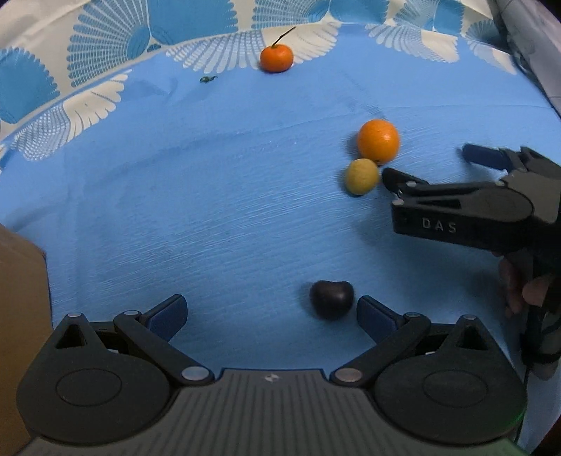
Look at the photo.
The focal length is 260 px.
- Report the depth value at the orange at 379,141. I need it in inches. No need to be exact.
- about 7 in
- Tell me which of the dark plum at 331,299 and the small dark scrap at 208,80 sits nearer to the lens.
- the dark plum
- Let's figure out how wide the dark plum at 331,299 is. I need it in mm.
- about 26 mm
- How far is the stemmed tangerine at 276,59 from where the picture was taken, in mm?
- about 245 mm
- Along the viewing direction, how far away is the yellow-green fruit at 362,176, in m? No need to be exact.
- about 0.18 m
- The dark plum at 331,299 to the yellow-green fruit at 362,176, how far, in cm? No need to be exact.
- about 9 cm
